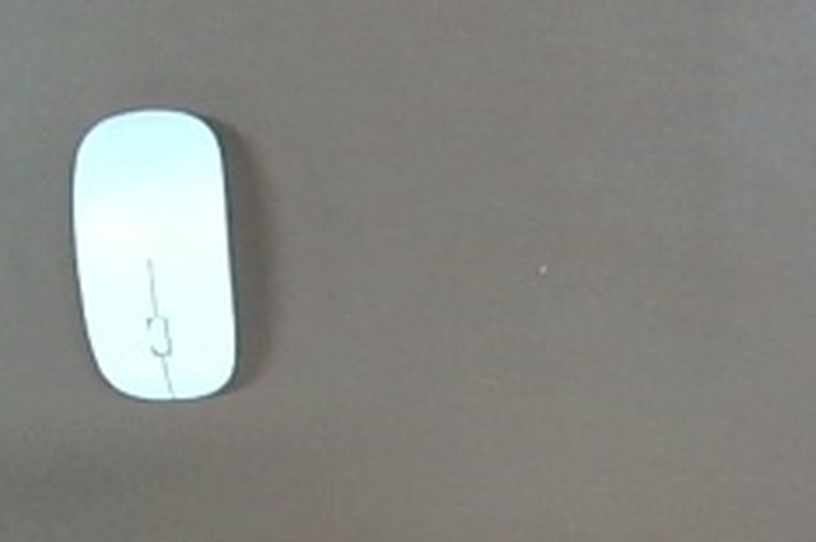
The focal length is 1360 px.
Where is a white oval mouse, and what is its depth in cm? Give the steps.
Location: (148, 162)
Edges: (143, 110), (162, 396)
Span in pixels = sqrt((162 - 143)^2 + (396 - 110)^2) = 287 px
Physical span ≈ 11.1 cm
Distance from the camera = focal length * physical span / span in pixels = 1360 * 11.1 / 287 = 52.6 cm
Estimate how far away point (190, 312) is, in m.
0.528
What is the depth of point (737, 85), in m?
0.531
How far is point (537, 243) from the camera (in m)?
0.539
